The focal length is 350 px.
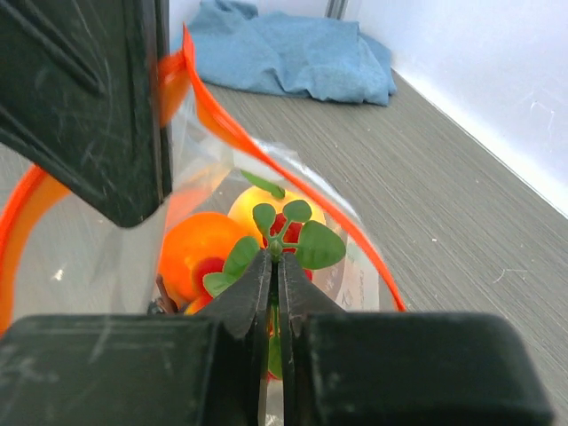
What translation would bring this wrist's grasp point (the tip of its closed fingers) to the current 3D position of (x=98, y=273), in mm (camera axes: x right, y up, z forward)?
(-177, -38, 194)

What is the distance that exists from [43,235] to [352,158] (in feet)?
1.266

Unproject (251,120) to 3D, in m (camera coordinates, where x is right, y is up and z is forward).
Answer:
(-0.040, 0.141, 0.507)

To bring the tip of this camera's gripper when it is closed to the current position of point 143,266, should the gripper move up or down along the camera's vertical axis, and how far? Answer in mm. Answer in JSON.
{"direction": "down", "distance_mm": 33}

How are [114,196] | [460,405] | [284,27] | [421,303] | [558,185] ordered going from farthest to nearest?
[284,27] > [558,185] > [421,303] > [114,196] > [460,405]

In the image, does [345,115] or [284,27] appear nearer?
[345,115]

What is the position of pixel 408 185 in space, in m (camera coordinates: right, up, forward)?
(0.176, 0.042, 0.474)

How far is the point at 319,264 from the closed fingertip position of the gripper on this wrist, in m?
0.021

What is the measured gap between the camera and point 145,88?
77 mm

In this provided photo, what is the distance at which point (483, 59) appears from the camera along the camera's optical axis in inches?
21.08

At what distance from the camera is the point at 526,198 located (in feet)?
1.624

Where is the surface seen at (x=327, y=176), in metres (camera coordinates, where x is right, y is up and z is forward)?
(0.065, 0.054, 0.464)

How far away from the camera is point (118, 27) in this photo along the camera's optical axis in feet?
0.231

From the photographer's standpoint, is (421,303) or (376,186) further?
(376,186)

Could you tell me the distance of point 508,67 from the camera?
0.510m

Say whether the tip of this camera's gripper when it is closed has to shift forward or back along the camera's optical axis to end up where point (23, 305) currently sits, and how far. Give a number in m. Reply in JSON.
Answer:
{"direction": "forward", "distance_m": 0.168}

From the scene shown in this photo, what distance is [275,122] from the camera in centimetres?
51.2

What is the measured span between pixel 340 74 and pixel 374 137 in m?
0.112

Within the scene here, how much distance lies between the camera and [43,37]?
0.069 metres

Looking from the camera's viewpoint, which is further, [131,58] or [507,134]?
[507,134]

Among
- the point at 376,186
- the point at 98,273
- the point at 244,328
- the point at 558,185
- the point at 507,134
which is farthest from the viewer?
the point at 507,134

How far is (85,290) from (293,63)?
0.441m

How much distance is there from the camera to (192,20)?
0.581 m

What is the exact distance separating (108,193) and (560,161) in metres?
0.610

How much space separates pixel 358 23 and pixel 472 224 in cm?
46.2

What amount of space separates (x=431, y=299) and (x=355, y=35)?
51.2 cm

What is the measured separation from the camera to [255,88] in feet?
1.770
